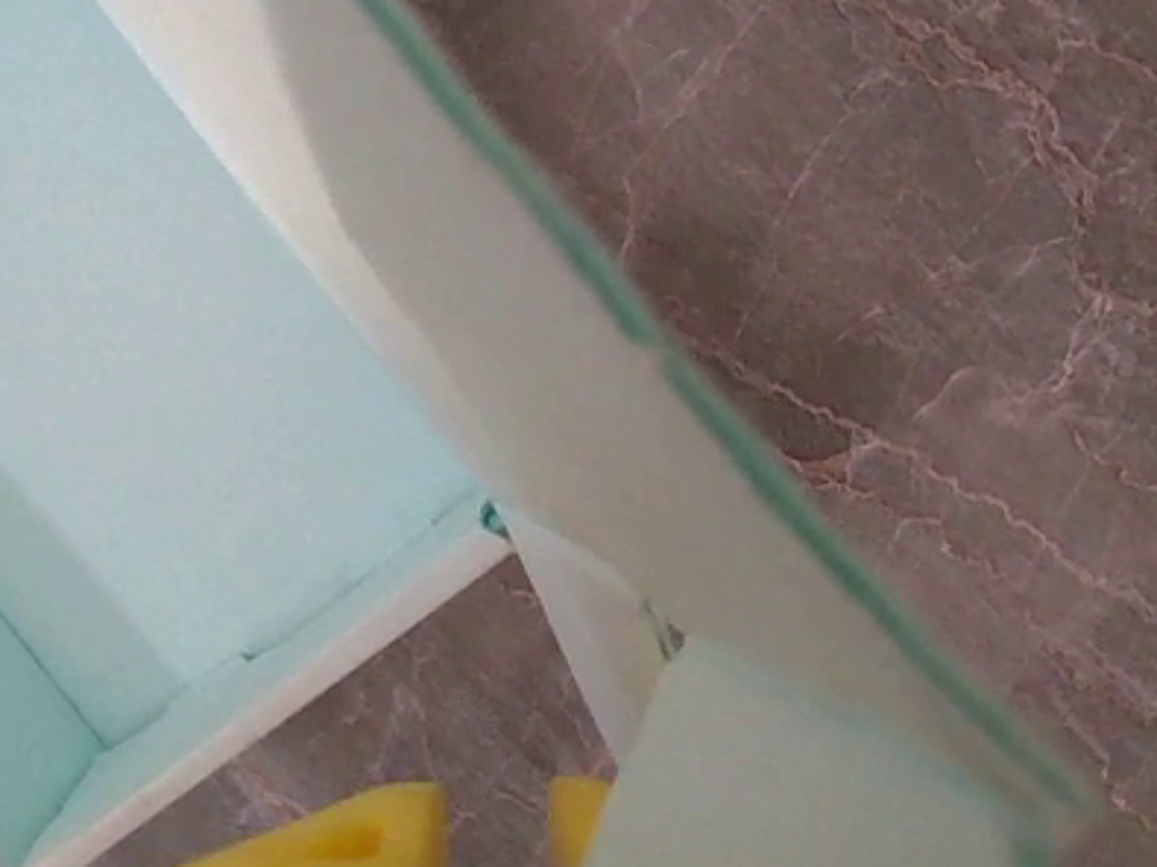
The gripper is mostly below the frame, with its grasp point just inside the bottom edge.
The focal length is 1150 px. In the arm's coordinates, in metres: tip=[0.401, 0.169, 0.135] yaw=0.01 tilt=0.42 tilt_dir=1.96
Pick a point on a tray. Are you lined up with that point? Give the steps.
Tray: pixel (42, 270)
Where the gripper would land: (595, 556)
Offset right in the image: about -0.103 m
Offset up in the image: about 0.052 m
Image right, in the arm's axes = (cos(yaw), sin(yaw)) = (cos(0.01), sin(0.01)) = (1.000, 0.010)
Image up, in the arm's axes = (-sin(yaw), cos(yaw)) = (-0.010, 1.000)
Move = offset right * image right + offset up * image up = -0.103 * (1.000, 0.010) + 0.052 * (-0.010, 1.000) = (-0.104, 0.051) m
Target = tip + move = (0.401, 0.169) + (-0.104, 0.051) = (0.297, 0.220) m
Distance to move = sqrt((-0.104)^2 + 0.051^2) = 0.116 m
Lined up (within 0.02 m)? 0.116 >= 0.02, so no
